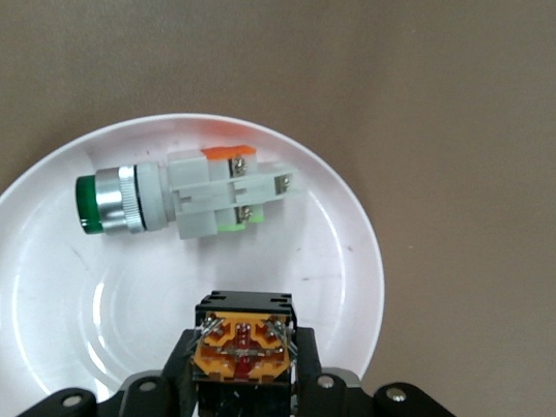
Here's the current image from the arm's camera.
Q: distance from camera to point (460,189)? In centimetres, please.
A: 22.2 cm
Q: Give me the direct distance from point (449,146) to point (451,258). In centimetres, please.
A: 6.4 cm
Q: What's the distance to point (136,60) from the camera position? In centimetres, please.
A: 16.6 cm
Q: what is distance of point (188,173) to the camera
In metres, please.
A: 0.146 m
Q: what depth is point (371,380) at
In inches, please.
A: 9.2 in
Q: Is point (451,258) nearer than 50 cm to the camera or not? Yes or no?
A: Yes
